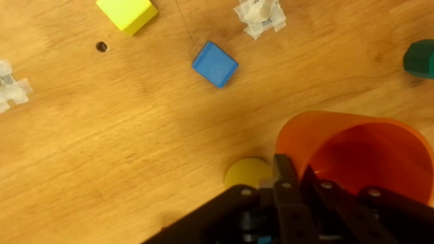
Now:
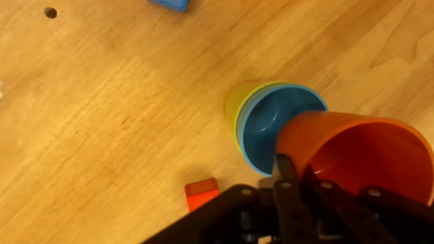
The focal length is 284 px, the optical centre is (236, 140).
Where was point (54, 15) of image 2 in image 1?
[103, 50]
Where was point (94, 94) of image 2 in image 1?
[111, 125]
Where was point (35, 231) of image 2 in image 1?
[6, 225]
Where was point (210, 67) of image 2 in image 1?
[224, 135]
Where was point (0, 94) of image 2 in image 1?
[26, 99]
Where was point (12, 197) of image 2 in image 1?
out of view
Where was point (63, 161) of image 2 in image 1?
[58, 173]
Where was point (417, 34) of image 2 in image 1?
hidden
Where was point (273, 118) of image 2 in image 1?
hidden
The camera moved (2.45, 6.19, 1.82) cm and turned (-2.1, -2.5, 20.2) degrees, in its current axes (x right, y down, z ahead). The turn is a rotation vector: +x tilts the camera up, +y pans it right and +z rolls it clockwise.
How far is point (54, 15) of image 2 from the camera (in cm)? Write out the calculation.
Same point in image 1: (103, 50)
Lens distortion: small
Without the rotation = (103, 50) rotated by (2.1, 2.5, -20.2) degrees = (92, 90)
Disparity in y = 90 - 15 = 75 px
Pixels from centre = 90 - 140 = -50 px
Depth = (focal length × move down - pixels from centre × move ahead) / disparity = (284 × 6.19 - (-50) × 1.82) / 75 = (1757.96 - (-91)) / 75 = 1848.96 / 75 = 24.7 cm
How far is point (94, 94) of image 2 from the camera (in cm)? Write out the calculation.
Same point in image 1: (111, 125)
Lens distortion: small
Without the rotation = (111, 125) rotated by (2.1, 2.5, -20.2) degrees = (126, 156)
Disparity in y = 156 - 94 = 62 px
Pixels from centre = 156 - 140 = 16 px
Depth = (focal length × move down - pixels from centre × move ahead) / disparity = (284 × 6.19 - 16 × 1.82) / 62 = (1757.96 - 29.12) / 62 = 1728.84 / 62 = 27.9 cm
